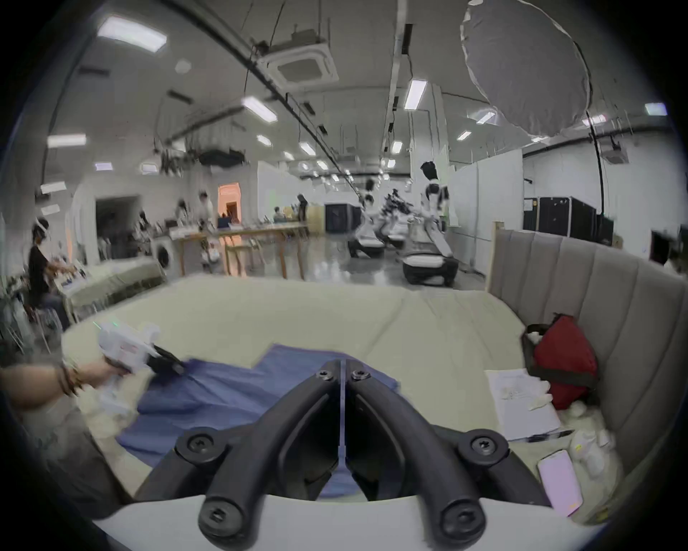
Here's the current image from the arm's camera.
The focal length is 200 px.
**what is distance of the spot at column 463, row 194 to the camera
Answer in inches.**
117.8

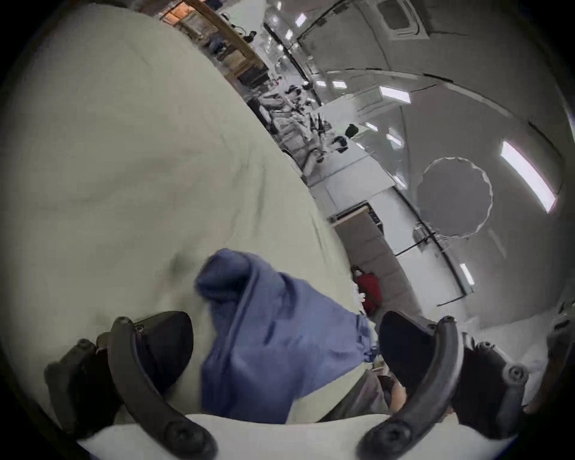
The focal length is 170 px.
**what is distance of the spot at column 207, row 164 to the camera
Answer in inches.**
7.2

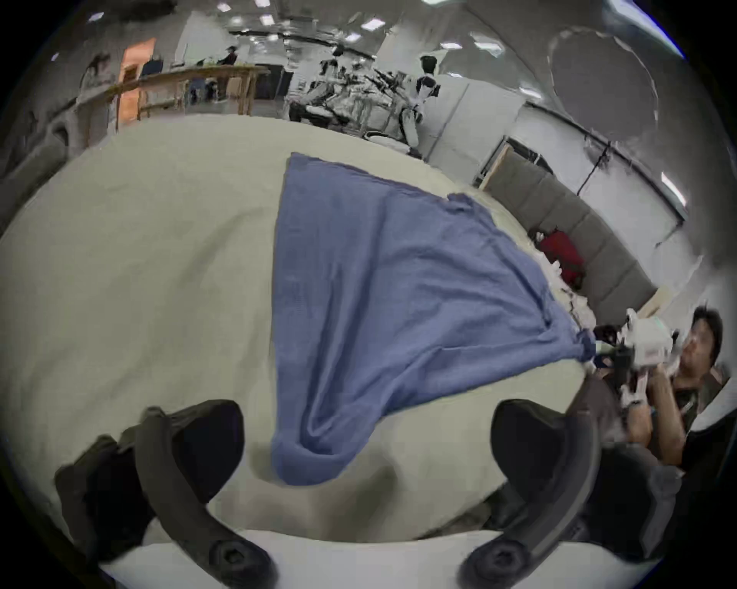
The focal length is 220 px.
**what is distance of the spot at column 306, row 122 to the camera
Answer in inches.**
102.8

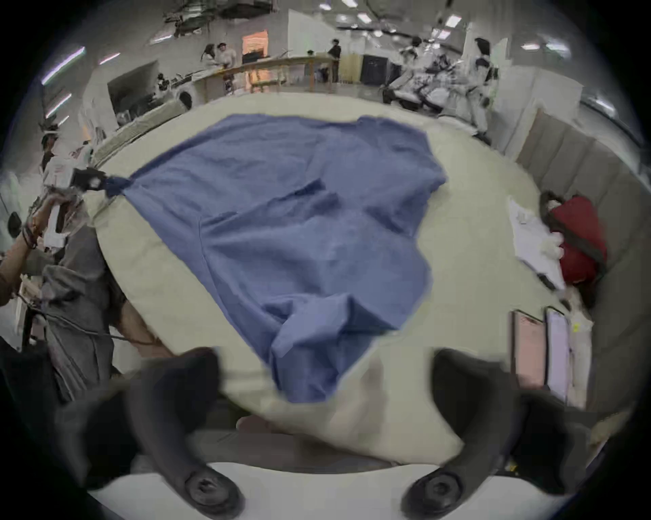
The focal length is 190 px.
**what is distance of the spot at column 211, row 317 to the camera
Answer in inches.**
5.8

